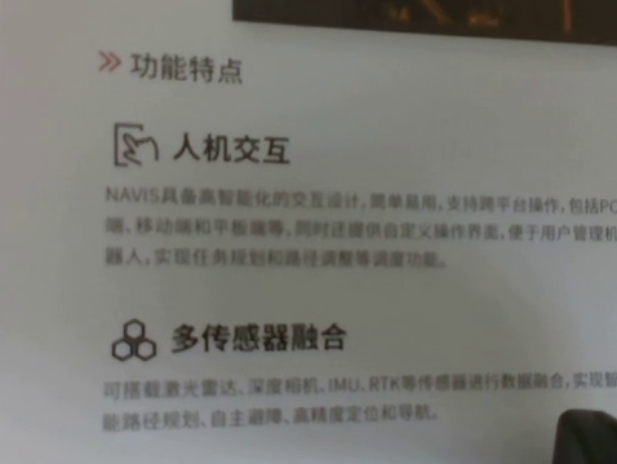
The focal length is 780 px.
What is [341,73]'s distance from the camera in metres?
0.13

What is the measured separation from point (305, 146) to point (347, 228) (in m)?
0.01

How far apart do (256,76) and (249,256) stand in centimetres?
3.0

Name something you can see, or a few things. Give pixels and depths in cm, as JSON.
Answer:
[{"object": "printed page", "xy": [291, 237], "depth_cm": 12.7}]

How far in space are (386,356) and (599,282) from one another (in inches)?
1.63

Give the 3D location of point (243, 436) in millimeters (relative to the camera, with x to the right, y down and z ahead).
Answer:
(-10, 32, 121)

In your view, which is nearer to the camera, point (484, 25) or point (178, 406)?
point (178, 406)

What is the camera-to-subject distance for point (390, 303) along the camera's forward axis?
12.9cm

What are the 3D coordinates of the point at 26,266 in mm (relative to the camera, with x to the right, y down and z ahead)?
(-42, 5, 118)

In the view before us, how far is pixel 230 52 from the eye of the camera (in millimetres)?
129

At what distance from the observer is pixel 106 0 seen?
4.96 inches

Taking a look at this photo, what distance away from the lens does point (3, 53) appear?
12.2cm

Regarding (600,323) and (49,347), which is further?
(600,323)

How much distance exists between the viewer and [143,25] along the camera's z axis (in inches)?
4.99

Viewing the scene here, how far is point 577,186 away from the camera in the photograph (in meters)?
0.14

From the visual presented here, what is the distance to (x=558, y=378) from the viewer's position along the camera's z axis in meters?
0.13
